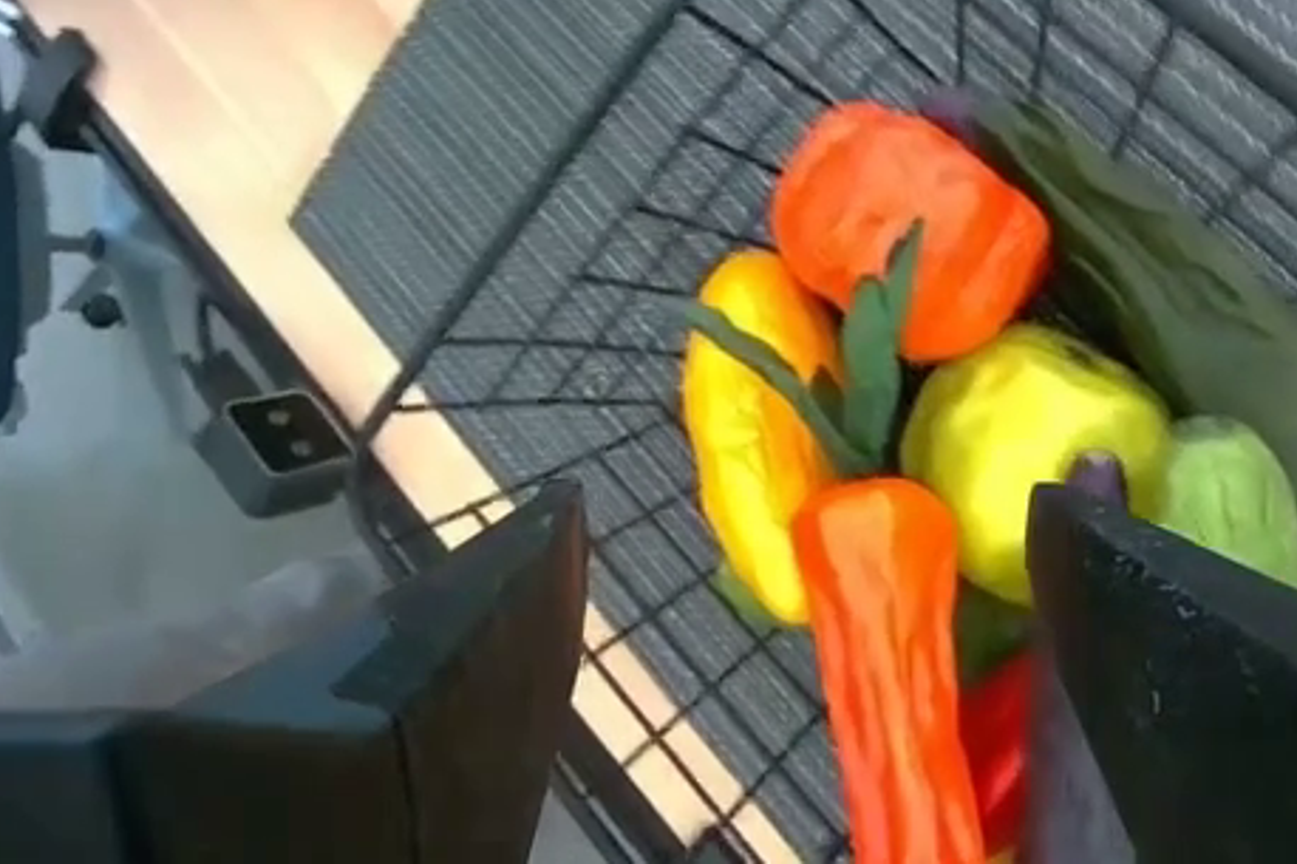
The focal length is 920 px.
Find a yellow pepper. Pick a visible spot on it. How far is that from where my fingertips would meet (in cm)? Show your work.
Where the fingertips would meet: at (822, 517), depth ≈ 10.9 cm
Yellow pepper: at (1035, 400), depth ≈ 23.0 cm
Forward = object depth − fingertip depth = 23.0 − 10.9 = 12.1 cm
Right of the fingertips ≈ 6.5 cm
Down from the fingertips ≈ -0.8 cm
Straight-line distance = √(forward² + right² + down²) = √(12.1² + 6.5² + (-0.8)²) = 13.8 cm
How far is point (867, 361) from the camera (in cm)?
21.5
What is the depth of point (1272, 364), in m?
0.212
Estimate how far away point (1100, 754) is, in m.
0.091
